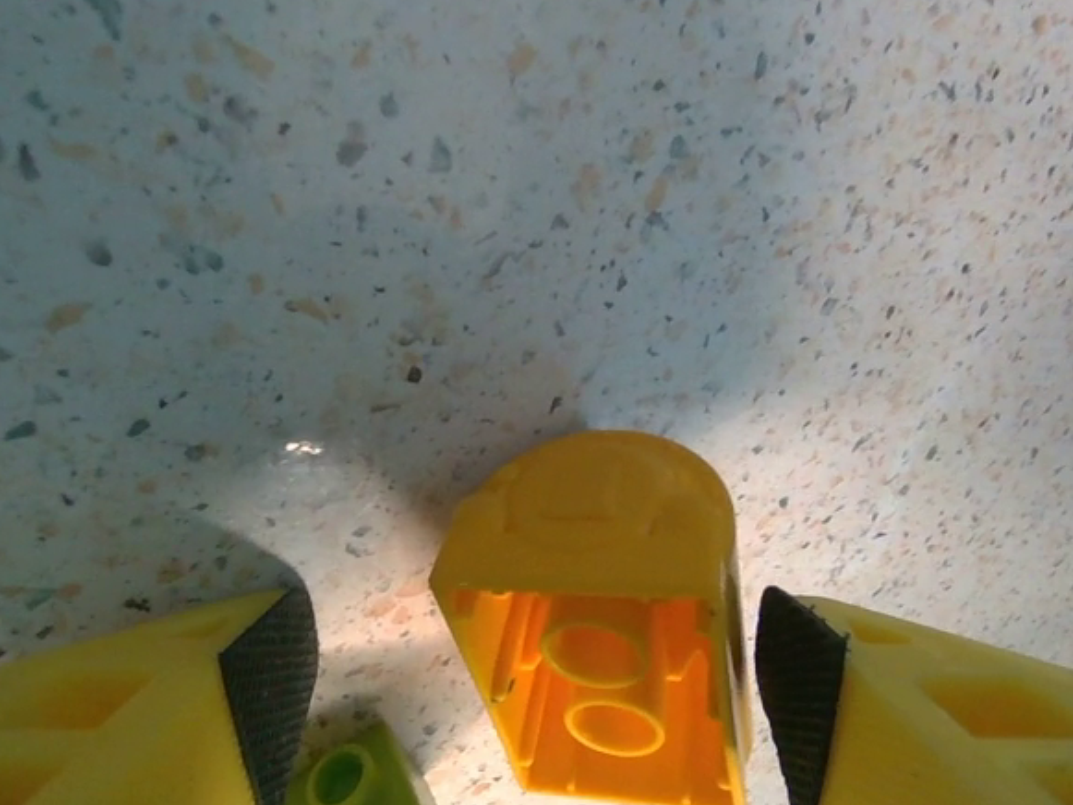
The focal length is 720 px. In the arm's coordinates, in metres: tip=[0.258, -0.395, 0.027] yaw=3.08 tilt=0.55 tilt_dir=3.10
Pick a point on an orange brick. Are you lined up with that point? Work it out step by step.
Orange brick: pixel (591, 617)
Going straight down, the gripper lands at: (536, 630)
Error right in the image ~ 0.000 m
Error up in the image ~ 0.012 m
Image right, in the arm's axes = (cos(yaw), sin(yaw)) = (cos(3.08), sin(3.08)) = (-0.998, 0.062)
Image up, in the arm's axes = (-sin(yaw), cos(yaw)) = (-0.062, -0.998)
Move = error right * image right + error up * image up = 0.000 * (-0.998, 0.062) + 0.012 * (-0.062, -0.998) = (-0.001, -0.012) m
Goal = tip + move = (0.258, -0.395) + (-0.001, -0.012) = (0.257, -0.407) m
Length of the move = sqrt((-0.001)**2 + (-0.012)**2) = 0.012 m
Lined up (within 0.02 m)? 0.012 < 0.02, so yes
